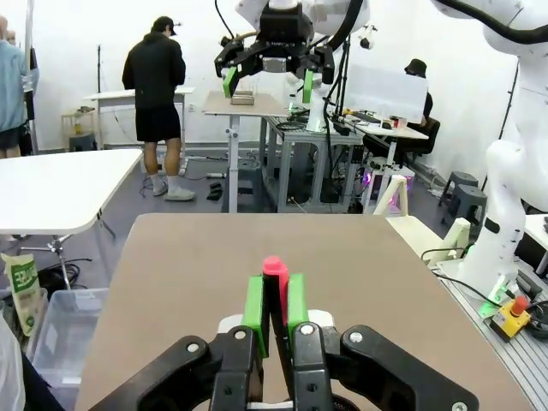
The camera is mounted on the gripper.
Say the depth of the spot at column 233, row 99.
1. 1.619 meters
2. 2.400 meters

2. 2.400 meters

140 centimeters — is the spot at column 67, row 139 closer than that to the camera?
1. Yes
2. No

2. No

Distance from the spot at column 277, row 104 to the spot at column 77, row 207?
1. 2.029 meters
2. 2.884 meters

1. 2.029 meters

